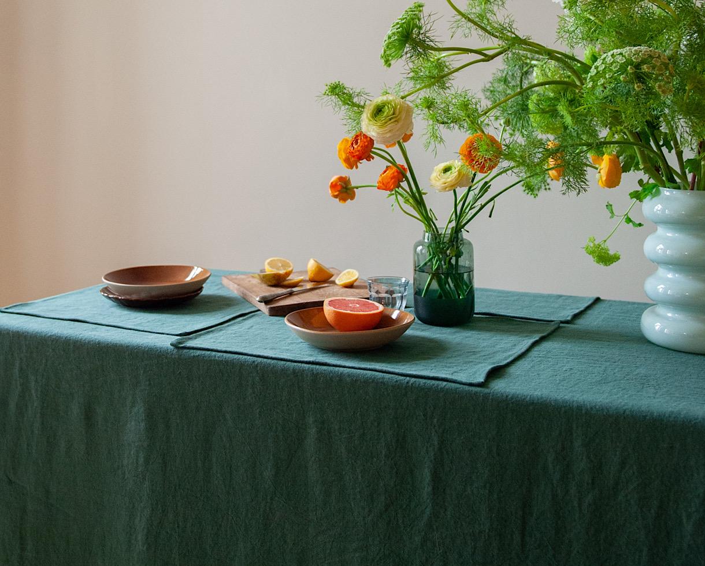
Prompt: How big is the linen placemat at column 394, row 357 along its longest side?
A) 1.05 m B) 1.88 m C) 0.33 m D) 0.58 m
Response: D

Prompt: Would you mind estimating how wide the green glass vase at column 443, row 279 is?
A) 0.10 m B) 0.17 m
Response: A

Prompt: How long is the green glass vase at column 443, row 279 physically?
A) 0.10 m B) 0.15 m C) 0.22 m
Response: B

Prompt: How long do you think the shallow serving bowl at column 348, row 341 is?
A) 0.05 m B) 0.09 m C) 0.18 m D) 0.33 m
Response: C

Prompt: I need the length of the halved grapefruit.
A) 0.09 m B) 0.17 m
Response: A

